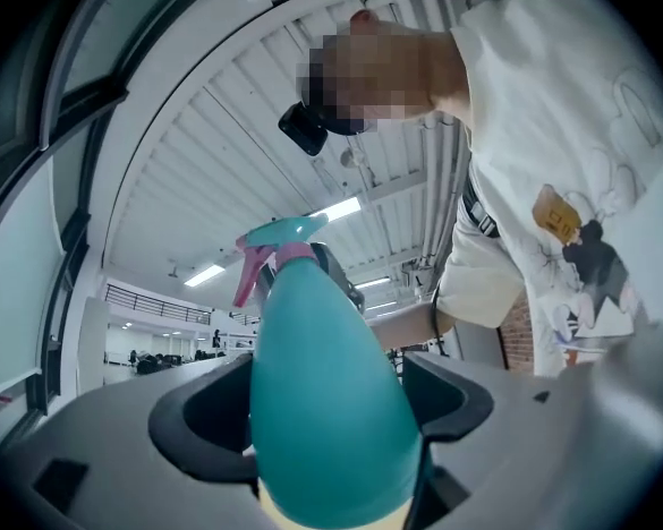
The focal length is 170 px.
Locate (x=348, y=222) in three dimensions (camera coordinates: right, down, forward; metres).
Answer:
(0.240, -0.602, 2.381)

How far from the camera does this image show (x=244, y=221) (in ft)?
6.748

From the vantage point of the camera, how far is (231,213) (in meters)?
1.890

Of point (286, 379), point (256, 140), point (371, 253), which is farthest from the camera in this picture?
point (371, 253)

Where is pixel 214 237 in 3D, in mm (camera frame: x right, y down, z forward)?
(-1684, -416, 2176)

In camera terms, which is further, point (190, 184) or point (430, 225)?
point (430, 225)

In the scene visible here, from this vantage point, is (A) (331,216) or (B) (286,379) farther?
(A) (331,216)

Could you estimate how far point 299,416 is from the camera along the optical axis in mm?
60

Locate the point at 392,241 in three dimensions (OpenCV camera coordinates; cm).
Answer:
(109.6, -42.1, 297.1)

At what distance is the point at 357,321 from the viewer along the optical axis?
98mm

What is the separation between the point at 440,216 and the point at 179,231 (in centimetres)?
359.2

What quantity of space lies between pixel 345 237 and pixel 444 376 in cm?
268.1

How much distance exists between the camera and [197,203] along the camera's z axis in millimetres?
1628

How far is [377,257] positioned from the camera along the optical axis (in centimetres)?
342.8

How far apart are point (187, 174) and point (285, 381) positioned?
211.9 centimetres

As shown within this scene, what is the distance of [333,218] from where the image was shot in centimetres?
174.9

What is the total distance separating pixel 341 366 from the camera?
76 mm

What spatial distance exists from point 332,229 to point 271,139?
4.729 feet

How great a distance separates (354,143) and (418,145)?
26.93 inches

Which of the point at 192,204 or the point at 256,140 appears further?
the point at 192,204

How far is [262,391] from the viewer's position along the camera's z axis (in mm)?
73

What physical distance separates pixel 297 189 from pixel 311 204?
272 mm

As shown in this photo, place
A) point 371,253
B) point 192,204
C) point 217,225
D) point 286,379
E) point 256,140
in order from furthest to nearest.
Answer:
point 371,253
point 217,225
point 192,204
point 256,140
point 286,379
